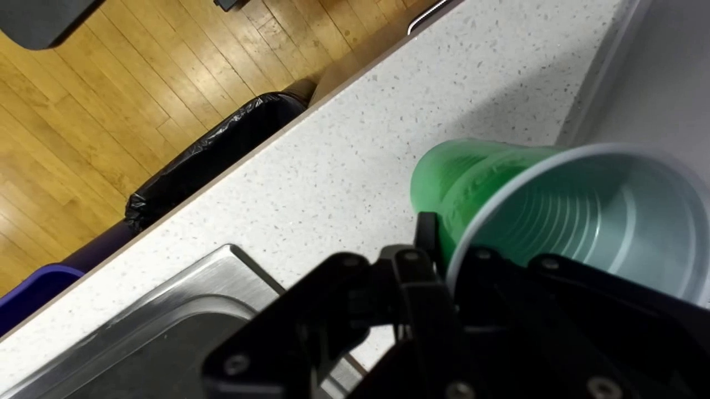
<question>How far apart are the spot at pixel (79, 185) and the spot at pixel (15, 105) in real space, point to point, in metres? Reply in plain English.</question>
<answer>It's about 0.276 meters.</answer>
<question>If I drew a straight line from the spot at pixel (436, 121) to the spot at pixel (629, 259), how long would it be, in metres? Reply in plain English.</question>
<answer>Close to 0.164 meters.</answer>
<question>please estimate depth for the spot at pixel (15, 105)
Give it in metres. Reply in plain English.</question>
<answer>Estimated at 1.173 meters.</answer>
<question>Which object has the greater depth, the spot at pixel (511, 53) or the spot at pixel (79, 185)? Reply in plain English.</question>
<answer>The spot at pixel (79, 185).</answer>
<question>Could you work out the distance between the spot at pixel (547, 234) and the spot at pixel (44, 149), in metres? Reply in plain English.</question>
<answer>It's about 1.471 meters.</answer>
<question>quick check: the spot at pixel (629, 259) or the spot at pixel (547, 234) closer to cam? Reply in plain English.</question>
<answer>The spot at pixel (629, 259) sits closer.</answer>
